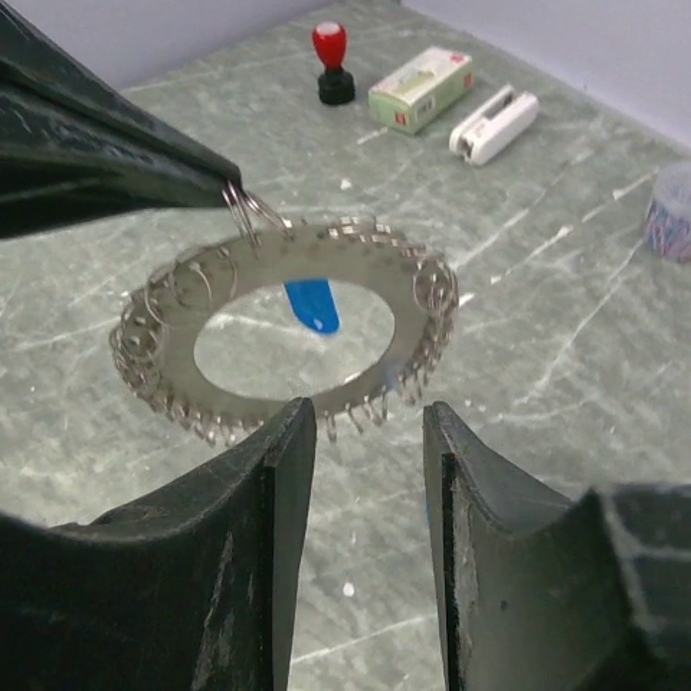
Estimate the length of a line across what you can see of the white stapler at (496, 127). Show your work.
Actual size ≈ 4.4 cm
Endpoints: (480, 108), (509, 142)
Size in the image = sqrt((509 - 480)^2 + (142 - 108)^2) = 45 px
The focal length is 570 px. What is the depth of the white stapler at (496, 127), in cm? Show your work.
Distance = focal length * actual size / size in the image = 570 * 4.4 / 45 = 55.7 cm
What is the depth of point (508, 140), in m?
0.554
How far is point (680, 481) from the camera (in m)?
0.356
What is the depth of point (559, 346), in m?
0.420
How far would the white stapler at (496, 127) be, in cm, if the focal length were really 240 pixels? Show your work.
Distance = focal length * actual size / size in the image = 240 * 4.4 / 45 = 23.5 cm
